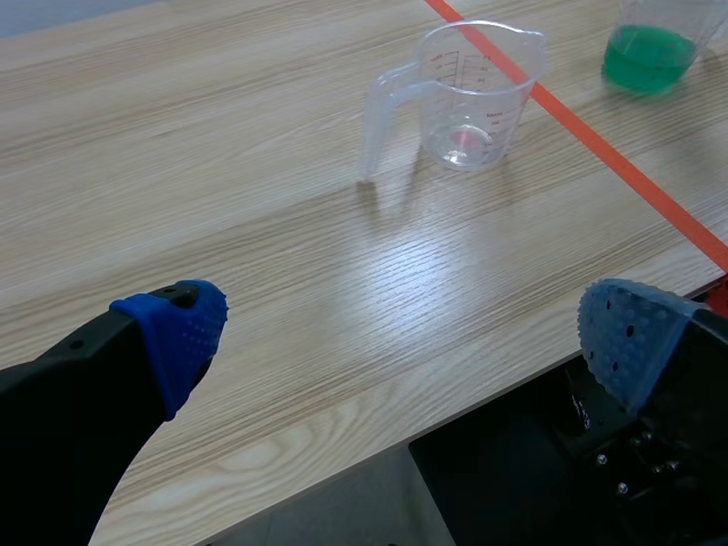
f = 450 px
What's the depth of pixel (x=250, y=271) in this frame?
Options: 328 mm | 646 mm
328 mm
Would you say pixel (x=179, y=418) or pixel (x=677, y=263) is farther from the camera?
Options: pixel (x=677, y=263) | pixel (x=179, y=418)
pixel (x=677, y=263)
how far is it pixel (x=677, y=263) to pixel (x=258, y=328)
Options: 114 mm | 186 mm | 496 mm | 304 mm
304 mm
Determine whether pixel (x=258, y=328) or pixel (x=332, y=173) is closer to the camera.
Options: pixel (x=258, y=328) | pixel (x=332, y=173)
pixel (x=258, y=328)
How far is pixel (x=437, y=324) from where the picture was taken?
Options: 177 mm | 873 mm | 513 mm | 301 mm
301 mm
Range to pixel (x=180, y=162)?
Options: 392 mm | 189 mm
392 mm
